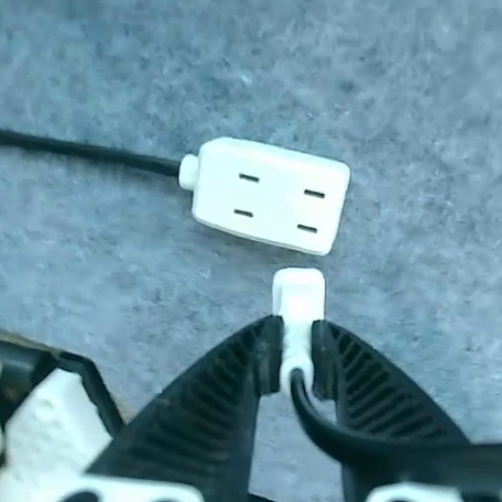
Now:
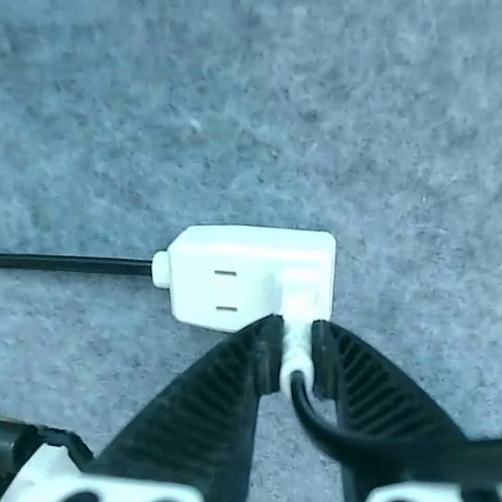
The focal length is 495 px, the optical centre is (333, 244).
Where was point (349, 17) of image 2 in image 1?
[394, 4]
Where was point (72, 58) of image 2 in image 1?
[143, 9]
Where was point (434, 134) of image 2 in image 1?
[452, 115]
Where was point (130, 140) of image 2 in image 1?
[185, 88]
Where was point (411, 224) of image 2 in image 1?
[422, 192]
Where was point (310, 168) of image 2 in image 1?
[341, 133]
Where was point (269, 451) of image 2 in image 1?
hidden
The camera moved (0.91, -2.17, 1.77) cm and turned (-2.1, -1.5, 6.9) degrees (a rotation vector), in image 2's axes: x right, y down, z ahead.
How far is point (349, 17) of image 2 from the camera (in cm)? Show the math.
Same point in image 1: (394, 4)
Lens distortion: small
Corrected for the turn = (394, 4) rotated by (2.1, 1.5, -6.9) degrees = (377, -26)
Parallax in y = -26 - 17 = -43 px
Pixels from centre = -26 - 244 = -270 px
Depth = (focal length · move down - pixels from centre · move ahead) / parallax = (495 · (-2.17) - (-270) · 1.77) / (-43) = (-1074.15 - (-477.9)) / (-43) = -596.25 / (-43) = 13.9 cm
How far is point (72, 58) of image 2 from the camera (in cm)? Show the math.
Same point in image 1: (143, 9)
Lens distortion: small
Corrected for the turn = (143, 9) rotated by (2.1, 1.5, -6.9) degrees = (127, 13)
Parallax in x = 127 - 72 = 55 px
Pixels from centre = 127 - 333 = -206 px
Depth = (focal length · move right - pixels from centre · move ahead) / parallax = (495 · 0.91 - (-206) · 1.77) / 55 = (450.45 - (-364.62)) / 55 = 815.07 / 55 = 14.8 cm
